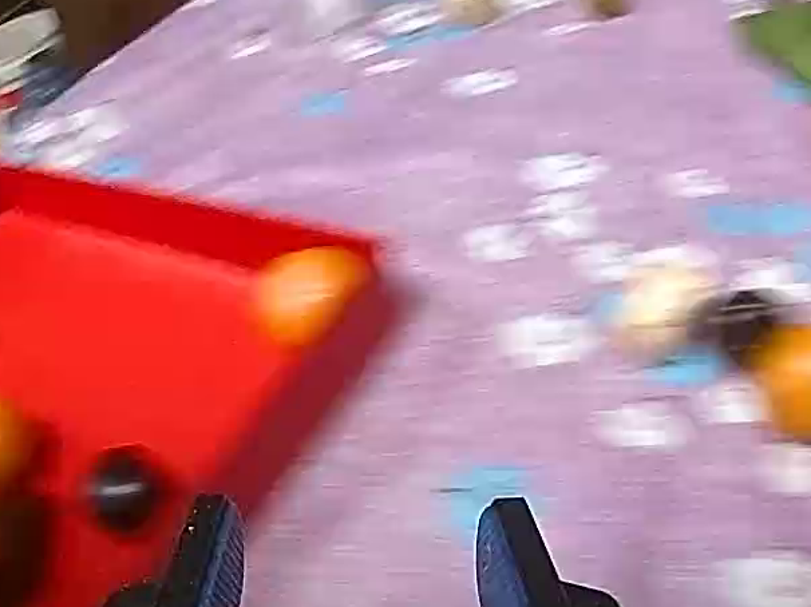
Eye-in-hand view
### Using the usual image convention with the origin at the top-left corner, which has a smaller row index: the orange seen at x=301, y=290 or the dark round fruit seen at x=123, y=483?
The orange.

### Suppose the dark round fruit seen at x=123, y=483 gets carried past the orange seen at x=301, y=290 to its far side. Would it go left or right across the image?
Right.

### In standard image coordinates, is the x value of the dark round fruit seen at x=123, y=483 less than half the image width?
Yes.

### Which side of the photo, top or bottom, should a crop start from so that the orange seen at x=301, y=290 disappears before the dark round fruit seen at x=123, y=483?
Top.

